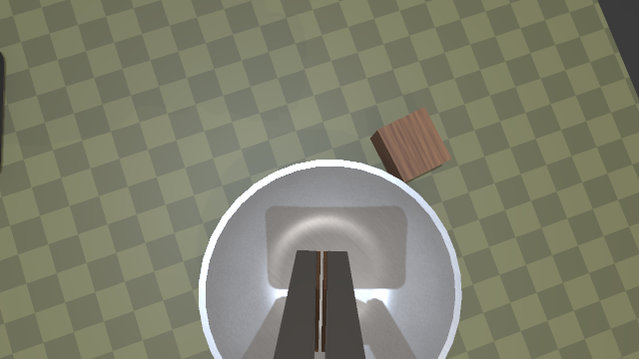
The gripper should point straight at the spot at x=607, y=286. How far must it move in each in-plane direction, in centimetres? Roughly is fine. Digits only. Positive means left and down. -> (-16, +8)
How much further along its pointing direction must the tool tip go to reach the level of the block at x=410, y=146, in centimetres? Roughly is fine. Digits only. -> 11
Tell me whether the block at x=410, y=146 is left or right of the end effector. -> right
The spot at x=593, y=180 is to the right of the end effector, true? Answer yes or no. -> Yes
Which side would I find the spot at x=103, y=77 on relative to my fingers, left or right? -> left
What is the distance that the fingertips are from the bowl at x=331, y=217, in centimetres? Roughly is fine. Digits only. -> 12
